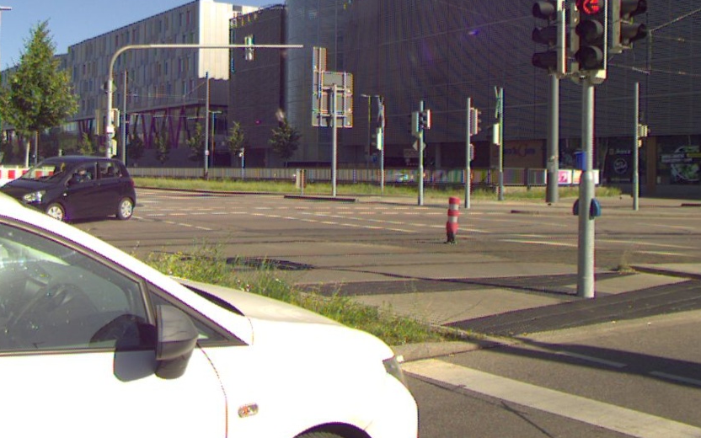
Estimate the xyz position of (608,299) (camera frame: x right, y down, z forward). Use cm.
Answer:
(257, 76, 934)

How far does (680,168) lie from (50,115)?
52835mm

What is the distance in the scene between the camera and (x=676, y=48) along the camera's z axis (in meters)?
70.2

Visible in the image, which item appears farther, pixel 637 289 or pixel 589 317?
pixel 637 289

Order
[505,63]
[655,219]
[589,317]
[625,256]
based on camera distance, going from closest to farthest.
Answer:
[589,317] < [625,256] < [655,219] < [505,63]

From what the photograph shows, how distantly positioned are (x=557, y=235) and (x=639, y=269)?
5.14 metres

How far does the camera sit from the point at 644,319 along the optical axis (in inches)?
327

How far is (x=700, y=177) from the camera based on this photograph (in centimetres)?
6999

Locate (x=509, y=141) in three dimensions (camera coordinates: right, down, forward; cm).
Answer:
(1448, -720, 8318)

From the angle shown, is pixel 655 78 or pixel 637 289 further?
pixel 655 78

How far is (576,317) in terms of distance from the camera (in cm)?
825

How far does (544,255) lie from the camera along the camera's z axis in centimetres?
1299

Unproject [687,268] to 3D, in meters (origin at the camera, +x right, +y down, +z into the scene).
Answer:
(4.14, 0.56, 11.65)

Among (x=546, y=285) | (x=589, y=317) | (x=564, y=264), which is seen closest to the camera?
(x=589, y=317)

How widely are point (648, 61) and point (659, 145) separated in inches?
257

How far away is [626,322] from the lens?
8078 millimetres

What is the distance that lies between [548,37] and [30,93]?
28.7 meters

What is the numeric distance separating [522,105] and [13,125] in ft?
187

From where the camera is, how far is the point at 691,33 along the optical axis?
69.0 meters

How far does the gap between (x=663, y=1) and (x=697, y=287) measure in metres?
65.7

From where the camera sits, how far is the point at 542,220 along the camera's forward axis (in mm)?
21078

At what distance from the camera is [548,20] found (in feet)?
31.3
